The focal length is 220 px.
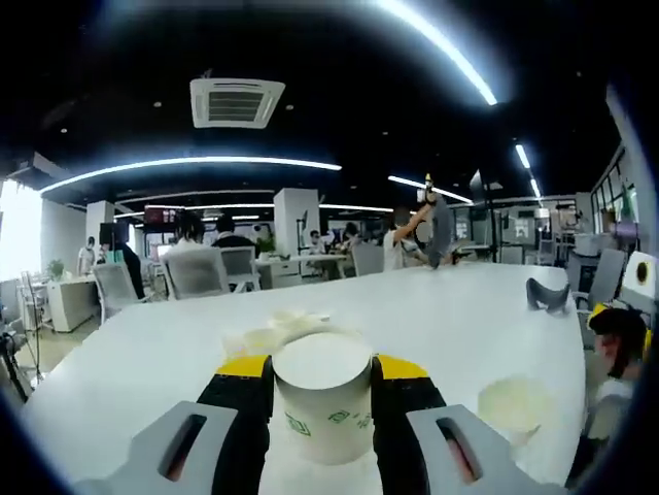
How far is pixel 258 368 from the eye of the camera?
0.295 feet

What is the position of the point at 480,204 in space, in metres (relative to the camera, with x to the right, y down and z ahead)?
(1.414, -0.487, 1.609)

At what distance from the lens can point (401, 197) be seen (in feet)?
16.656

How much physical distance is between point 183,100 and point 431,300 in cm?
306.9

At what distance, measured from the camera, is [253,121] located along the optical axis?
6.981ft

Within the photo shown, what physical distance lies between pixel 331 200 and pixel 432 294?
4.710 meters

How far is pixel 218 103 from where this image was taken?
160.3 centimetres

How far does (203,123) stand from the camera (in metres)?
1.860

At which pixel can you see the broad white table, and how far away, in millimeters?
[443, 320], 517 millimeters

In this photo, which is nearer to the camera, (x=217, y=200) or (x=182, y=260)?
(x=182, y=260)

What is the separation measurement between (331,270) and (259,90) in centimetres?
283.8

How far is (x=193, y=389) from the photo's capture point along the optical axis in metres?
0.263

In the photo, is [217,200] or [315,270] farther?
[217,200]

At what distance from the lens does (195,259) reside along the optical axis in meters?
1.110

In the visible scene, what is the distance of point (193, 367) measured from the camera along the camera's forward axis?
1.087ft

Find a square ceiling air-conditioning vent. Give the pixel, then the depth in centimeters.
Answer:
(236, 101), 165.9 centimeters

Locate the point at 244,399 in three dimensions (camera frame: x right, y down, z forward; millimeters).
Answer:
(-31, 53, 65)

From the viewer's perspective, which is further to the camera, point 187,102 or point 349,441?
point 187,102

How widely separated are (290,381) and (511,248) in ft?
16.718
